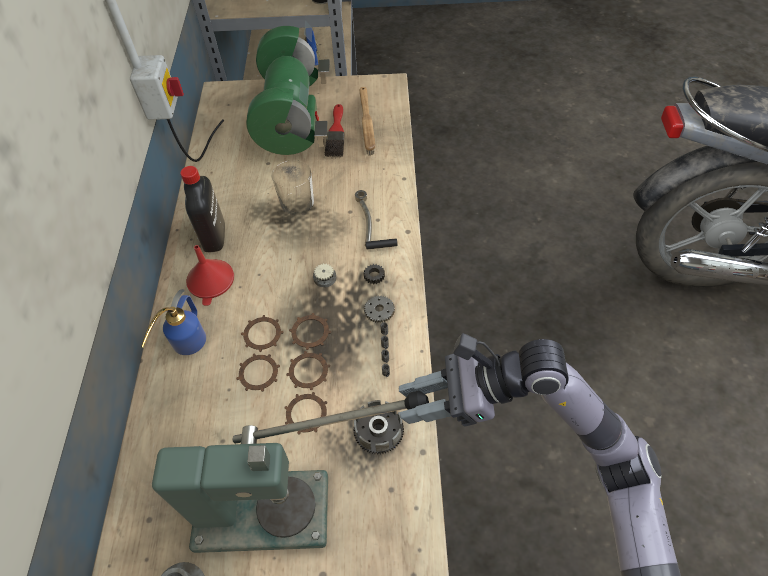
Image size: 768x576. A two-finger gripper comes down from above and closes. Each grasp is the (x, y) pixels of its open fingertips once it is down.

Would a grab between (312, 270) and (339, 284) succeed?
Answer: Yes

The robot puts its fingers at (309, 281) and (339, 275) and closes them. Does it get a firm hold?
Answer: Yes

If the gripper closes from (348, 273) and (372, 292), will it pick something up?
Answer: No

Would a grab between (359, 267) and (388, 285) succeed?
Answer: Yes

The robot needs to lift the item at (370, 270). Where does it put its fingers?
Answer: [[358, 277], [389, 275]]

